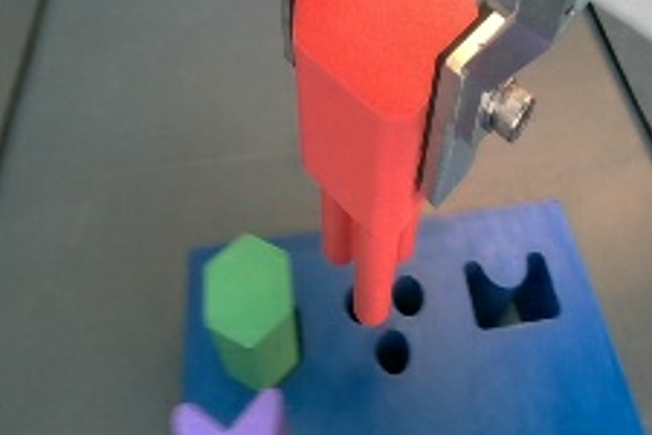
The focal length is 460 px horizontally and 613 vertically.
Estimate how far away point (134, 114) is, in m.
0.368
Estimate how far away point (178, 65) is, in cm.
39.3
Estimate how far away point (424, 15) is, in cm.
13.5
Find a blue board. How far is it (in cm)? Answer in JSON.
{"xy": [502, 390], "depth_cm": 23.3}
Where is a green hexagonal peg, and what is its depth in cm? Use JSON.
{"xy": [247, 294], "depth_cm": 19.6}
